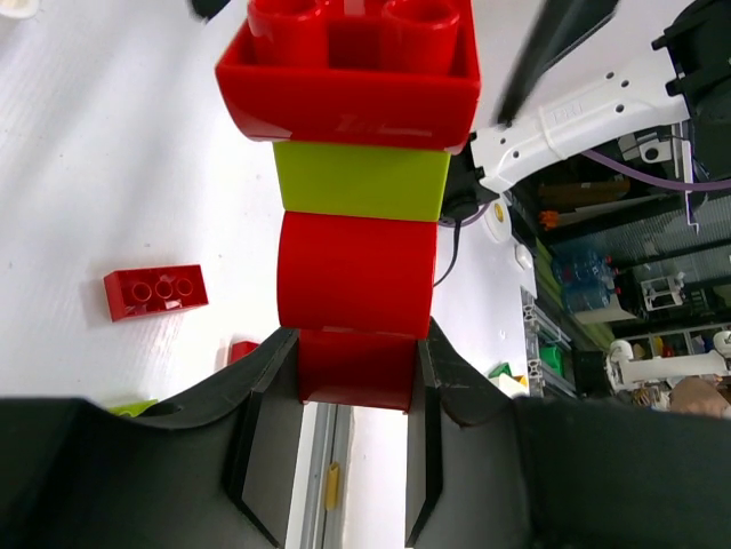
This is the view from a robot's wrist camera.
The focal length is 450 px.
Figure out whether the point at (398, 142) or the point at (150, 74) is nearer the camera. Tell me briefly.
The point at (398, 142) is nearer the lens.
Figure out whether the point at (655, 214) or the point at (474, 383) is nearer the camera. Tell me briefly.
The point at (474, 383) is nearer the lens.
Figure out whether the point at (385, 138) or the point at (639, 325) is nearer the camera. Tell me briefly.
The point at (385, 138) is nearer the lens.
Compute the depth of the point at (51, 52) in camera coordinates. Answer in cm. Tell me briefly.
Approximately 31.3 cm.
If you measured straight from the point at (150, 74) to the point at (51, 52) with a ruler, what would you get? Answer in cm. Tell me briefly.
About 7.2 cm apart.
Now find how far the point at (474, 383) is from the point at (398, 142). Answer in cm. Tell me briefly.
The distance is about 4.9 cm.
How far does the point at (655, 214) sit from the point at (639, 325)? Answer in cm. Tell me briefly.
154.1 cm
